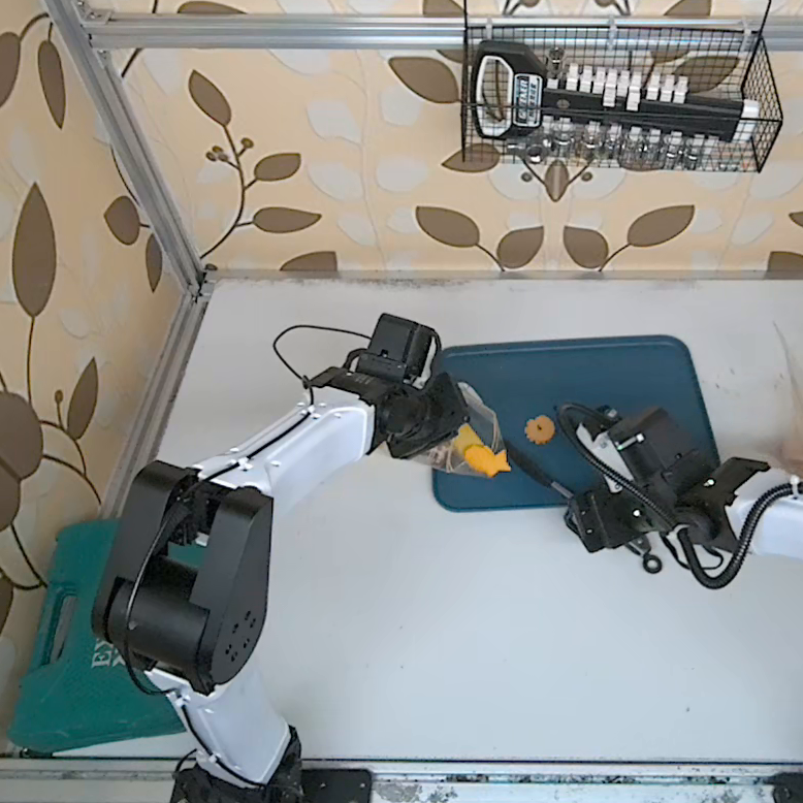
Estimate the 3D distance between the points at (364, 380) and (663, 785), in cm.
51.4
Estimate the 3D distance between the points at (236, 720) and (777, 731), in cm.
56.2
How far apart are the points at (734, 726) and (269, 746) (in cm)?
47.8
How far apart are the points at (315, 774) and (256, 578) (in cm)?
39.0
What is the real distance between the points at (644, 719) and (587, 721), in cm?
6.0
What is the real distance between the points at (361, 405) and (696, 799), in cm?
52.6
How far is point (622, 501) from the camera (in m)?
0.811
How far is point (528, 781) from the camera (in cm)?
78.3
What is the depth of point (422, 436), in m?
0.824
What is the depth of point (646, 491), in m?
0.775
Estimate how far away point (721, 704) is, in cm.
81.9
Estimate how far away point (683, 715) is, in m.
0.820
